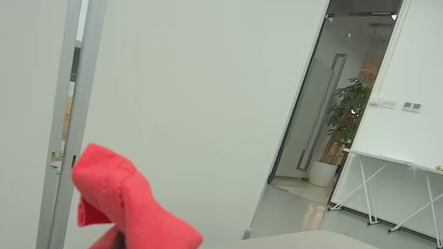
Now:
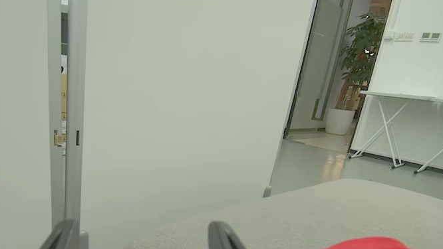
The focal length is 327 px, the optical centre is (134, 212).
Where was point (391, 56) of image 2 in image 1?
[374, 120]
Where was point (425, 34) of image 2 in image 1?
[407, 104]
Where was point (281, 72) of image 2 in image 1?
[269, 125]
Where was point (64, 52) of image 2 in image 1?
[73, 79]
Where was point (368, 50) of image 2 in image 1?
[354, 111]
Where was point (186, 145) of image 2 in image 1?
[175, 181]
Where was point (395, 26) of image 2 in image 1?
[380, 93]
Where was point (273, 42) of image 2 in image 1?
[265, 96]
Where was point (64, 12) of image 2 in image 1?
[78, 46]
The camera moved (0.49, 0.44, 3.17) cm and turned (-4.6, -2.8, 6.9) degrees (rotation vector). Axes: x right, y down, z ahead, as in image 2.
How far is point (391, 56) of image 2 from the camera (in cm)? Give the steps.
In image 1: (374, 120)
Lens distortion: too large to triangulate
Estimated depth ≈ 317.2 cm
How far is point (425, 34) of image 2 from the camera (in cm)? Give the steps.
In image 1: (407, 104)
Lens distortion: too large to triangulate
Estimated depth ≈ 291.3 cm
